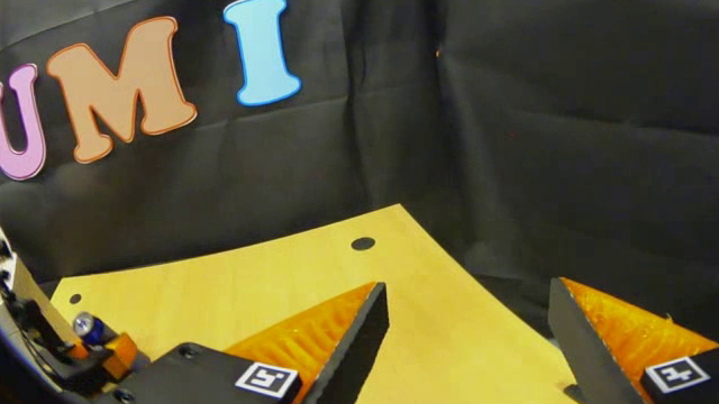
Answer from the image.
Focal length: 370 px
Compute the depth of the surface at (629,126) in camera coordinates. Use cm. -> 61.6 centimeters
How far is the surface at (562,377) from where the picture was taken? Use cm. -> 40.3 centimeters
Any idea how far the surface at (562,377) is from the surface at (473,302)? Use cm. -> 22.9 centimeters
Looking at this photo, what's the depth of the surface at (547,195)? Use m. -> 0.892 meters
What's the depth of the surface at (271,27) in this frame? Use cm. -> 82.6 centimeters
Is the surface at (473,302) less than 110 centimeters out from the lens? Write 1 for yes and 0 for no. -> 1
